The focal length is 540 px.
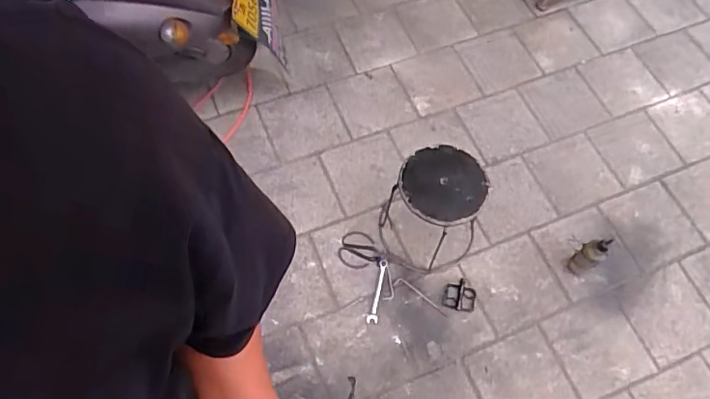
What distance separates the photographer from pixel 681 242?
1.64 meters

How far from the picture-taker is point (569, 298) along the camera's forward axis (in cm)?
153.1

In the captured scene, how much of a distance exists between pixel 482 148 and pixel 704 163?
746 mm

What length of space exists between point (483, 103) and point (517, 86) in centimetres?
14.9

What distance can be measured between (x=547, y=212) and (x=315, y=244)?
28.58 inches

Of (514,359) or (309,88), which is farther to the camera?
(309,88)

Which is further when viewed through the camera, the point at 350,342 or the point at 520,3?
the point at 520,3

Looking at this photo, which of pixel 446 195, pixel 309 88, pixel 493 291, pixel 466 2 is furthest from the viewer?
pixel 466 2

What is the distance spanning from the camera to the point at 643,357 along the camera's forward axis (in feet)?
4.85

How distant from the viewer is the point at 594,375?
57.28 inches

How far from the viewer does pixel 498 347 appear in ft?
4.84

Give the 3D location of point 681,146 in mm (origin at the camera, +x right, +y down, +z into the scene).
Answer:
(1098, -180, 1803)

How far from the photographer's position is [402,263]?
156.3 cm

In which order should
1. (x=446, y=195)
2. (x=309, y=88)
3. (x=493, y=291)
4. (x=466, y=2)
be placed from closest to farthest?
(x=446, y=195)
(x=493, y=291)
(x=309, y=88)
(x=466, y=2)

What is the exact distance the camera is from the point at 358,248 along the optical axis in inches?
62.19

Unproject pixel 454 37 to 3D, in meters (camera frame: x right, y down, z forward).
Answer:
(0.365, -0.594, 1.961)

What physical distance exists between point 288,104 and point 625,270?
115.1cm

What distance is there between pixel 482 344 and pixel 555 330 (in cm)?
21.0

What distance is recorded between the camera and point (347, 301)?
4.973 feet

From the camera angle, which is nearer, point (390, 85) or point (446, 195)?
point (446, 195)

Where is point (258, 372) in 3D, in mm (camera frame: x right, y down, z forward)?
(-90, 160, 496)

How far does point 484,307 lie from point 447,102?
69.7 centimetres

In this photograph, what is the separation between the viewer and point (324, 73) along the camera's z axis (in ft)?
5.97
